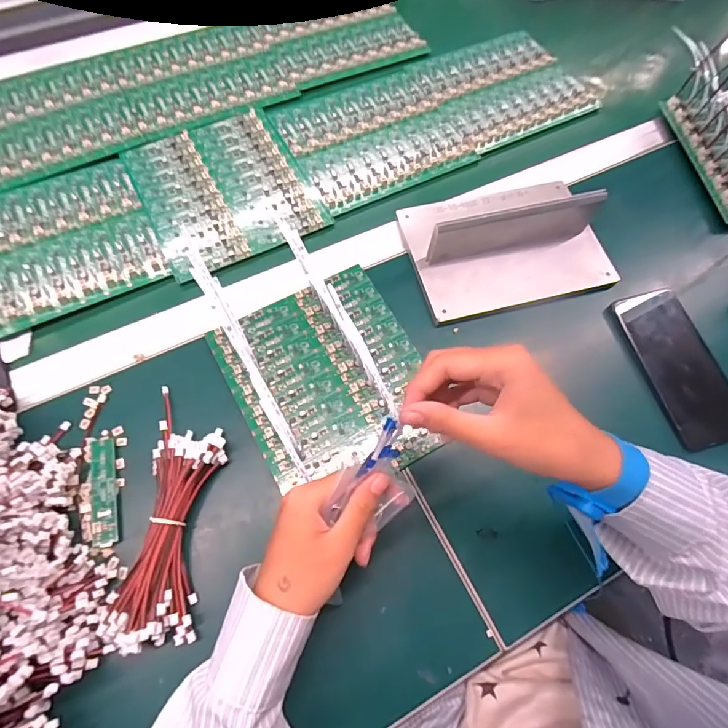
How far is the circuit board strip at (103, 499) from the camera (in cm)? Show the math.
Edge pixels: (101, 437), (106, 547)
Physical size ~ 9.1 cm
Apparent size = sqrt((106 - 101)**2 + (547 - 437)**2) = 110 px
Focal length ~ 450 px
Distance = focal length * physical size / apparent size = 450 * 9.1 / 110 = 37.2 cm
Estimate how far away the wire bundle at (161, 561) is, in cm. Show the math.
Edge pixels: (166, 386), (124, 633)
Physical size ~ 19.6 cm
Apparent size = sqrt((166 - 124)**2 + (633 - 386)**2) = 251 px
Distance = focal length * physical size / apparent size = 450 * 19.6 / 251 = 35.1 cm
